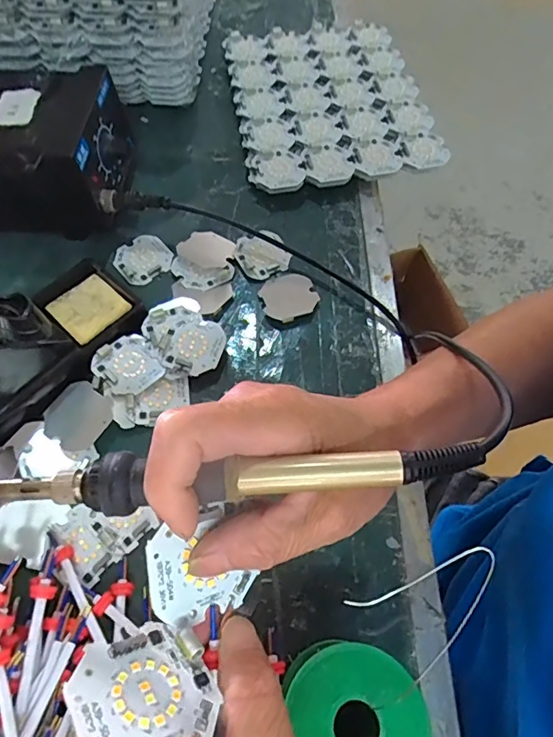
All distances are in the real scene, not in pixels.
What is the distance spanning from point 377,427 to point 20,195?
365mm

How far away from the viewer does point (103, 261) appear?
43.2 centimetres

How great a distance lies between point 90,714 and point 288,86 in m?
0.543

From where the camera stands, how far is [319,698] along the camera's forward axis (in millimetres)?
234

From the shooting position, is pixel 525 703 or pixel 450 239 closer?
pixel 525 703

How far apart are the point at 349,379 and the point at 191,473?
0.241 metres

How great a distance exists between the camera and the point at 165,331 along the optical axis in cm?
38.5

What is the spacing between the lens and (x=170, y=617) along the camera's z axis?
0.614ft

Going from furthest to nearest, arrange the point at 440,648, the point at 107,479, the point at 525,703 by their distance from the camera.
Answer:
1. the point at 440,648
2. the point at 525,703
3. the point at 107,479

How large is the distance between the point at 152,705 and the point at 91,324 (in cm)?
28.9

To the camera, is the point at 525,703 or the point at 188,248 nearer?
the point at 525,703

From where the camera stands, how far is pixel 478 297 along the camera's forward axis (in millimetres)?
1339

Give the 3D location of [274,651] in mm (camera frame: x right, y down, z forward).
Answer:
(-1, 172, 299)

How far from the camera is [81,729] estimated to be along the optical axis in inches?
5.82

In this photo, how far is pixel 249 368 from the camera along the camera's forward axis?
0.385 m

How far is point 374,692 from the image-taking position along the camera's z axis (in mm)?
236

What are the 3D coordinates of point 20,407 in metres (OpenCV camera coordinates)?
(-0.184, 0.028, 0.356)

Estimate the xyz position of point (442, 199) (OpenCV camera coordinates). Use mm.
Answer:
(488, -496, 1448)

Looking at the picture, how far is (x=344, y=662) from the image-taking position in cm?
24.2

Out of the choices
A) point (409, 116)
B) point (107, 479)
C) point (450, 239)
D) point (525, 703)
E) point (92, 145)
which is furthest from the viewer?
point (450, 239)

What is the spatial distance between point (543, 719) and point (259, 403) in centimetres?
18.3

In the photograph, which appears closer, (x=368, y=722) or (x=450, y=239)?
(x=368, y=722)

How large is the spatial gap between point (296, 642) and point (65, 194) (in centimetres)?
37.4
